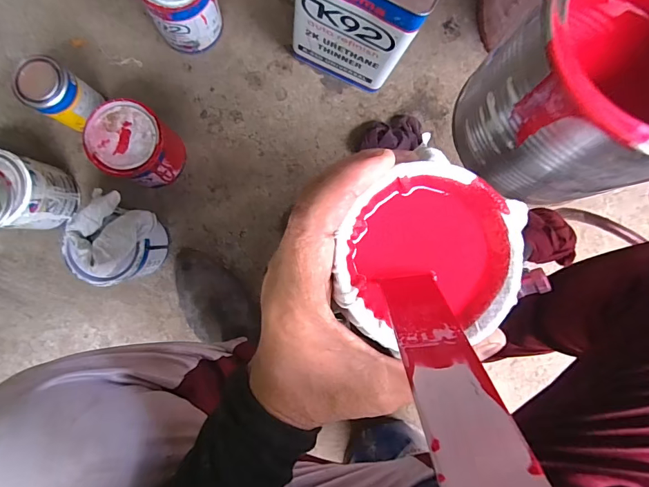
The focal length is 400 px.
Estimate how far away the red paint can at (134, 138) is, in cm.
60.2
